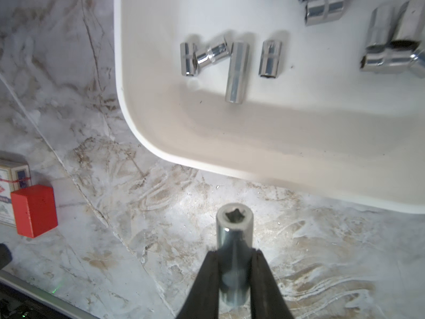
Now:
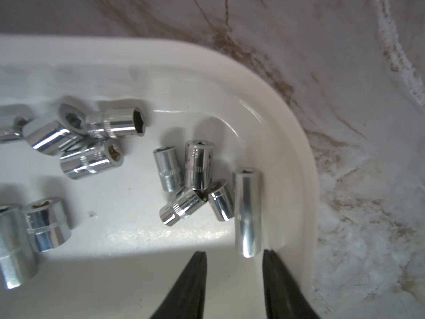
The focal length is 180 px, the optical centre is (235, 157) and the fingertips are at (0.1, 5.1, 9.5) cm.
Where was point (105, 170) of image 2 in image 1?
[327, 21]
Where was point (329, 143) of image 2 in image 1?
out of view
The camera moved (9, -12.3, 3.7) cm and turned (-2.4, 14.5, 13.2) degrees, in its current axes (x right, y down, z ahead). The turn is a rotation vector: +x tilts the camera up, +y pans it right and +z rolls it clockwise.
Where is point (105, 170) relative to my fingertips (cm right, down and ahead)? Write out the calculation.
Match in image 1: (327, 21)
Lens distortion: small
With the camera's turn undone = (327, 21) rotated by (2.4, -14.5, -13.2) degrees = (246, 7)
Parallax in y = 7 - 170 = -163 px
Pixels from centre = 7 - 157 = -150 px
Depth = (focal length * move down - pixels from centre * move ahead) / parallax = (180 * (-12.3) - (-150) * 3.7) / (-163) = (-2214 - (-555)) / (-163) = -1659 / (-163) = 10.2 cm
Right of the camera = (x - centre x) * depth / focal length = (105 - 235) * 10.2 / 180 = -7.4 cm
Down from the camera = (y - centre y) * depth / focal length = (170 - 157) * 10.2 / 180 = 0.7 cm
From the fingertips = (right, down, depth) - fingertips = (-7.4, 0.7, 10.2) - (0.1, 5.1, 9.5) = (-7.5, -4.4, 0.7) cm
Between the fingers? no
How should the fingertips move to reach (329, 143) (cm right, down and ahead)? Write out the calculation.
Match in image 1: out of view, so can't triangulate
Depth ≈ 12.9 cm
Right of the camera = (x - centre x) * depth / focal length = (329 - 235) * 12.9 / 180 = 6.7 cm
Down from the camera = (y - centre y) * depth / focal length = (143 - 157) * 12.9 / 180 = -1.0 cm
From the fingertips = (right, down, depth) - fingertips = (6.7, -1.0, 12.9) - (0.1, 5.1, 9.5) = (6.6, -6.1, 3.4) cm
Between the fingers? no
